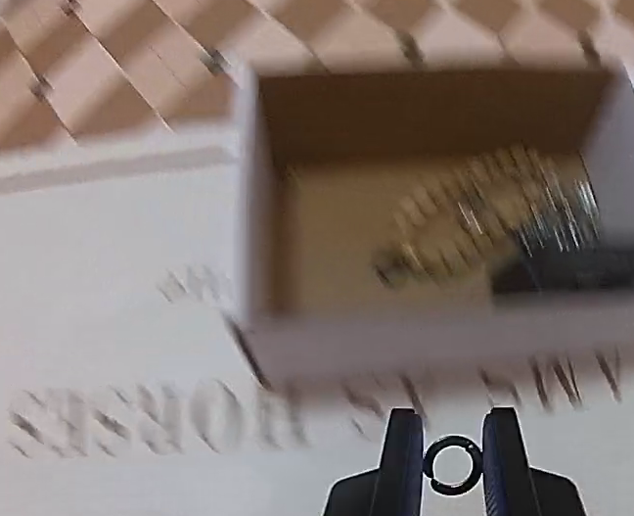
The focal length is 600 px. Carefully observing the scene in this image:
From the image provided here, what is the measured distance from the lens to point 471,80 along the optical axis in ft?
0.853

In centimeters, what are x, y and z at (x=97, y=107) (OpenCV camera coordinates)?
(-13.7, -9.0, 34.4)

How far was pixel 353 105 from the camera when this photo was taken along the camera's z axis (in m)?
0.272

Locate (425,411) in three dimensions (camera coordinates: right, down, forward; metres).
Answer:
(0.045, 0.065, 0.247)

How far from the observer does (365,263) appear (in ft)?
0.922

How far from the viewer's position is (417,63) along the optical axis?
0.252m

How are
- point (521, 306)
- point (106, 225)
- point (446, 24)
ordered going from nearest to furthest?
point (521, 306)
point (106, 225)
point (446, 24)

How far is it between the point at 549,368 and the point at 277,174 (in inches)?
6.45

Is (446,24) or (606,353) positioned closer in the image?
(606,353)

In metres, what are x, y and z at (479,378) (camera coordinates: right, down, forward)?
(0.070, 0.053, 0.251)

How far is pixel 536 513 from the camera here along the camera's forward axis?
0.076 m

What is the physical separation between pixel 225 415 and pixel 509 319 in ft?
0.417

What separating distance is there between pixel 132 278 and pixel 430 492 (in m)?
0.170

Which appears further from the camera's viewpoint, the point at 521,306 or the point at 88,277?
the point at 88,277

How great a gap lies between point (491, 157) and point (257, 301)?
151 millimetres

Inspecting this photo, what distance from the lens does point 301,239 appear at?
289 millimetres

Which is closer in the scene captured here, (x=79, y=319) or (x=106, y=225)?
(x=79, y=319)

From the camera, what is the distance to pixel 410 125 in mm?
285

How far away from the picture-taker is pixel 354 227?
0.291m

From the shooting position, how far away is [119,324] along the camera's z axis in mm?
276

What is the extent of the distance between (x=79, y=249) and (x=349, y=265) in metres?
0.141

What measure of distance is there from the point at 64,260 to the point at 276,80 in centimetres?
14.3

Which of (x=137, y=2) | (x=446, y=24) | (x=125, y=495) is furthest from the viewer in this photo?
(x=137, y=2)
